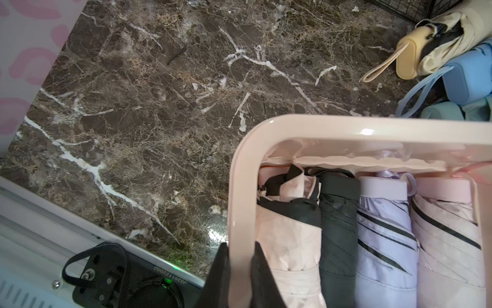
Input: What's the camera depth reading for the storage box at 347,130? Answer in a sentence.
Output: I'd estimate 9.2 centimeters.
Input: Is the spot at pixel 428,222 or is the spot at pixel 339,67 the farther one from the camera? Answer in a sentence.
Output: That's the spot at pixel 339,67.
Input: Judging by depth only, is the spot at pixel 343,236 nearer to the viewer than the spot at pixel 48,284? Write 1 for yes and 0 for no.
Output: 1
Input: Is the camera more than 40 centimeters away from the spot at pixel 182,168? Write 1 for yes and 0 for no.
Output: 0
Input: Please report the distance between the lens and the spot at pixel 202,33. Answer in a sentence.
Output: It's about 25.1 centimeters away.
